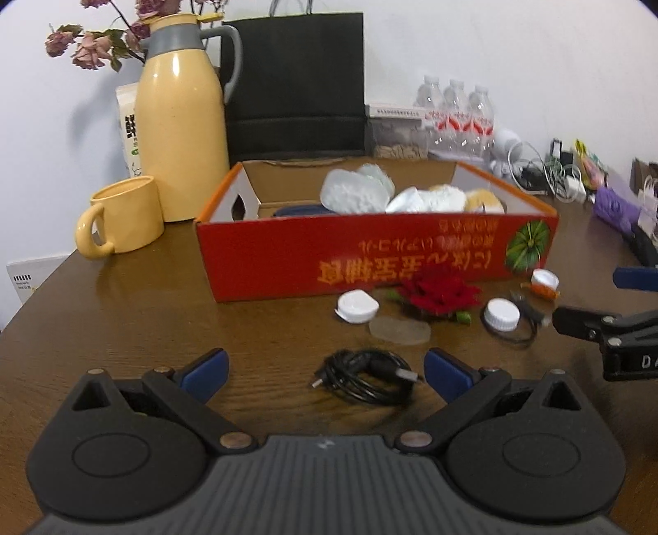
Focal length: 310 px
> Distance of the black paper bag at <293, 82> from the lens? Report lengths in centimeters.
~45.8 centimeters.
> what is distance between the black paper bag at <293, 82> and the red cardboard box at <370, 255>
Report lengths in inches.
~15.8 inches.
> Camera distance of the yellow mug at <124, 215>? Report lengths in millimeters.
~310 millimeters.
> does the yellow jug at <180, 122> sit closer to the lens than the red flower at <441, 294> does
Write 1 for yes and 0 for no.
0
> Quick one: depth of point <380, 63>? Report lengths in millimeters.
~534 millimeters.
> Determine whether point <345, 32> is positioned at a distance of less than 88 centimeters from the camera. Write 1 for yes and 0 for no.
1
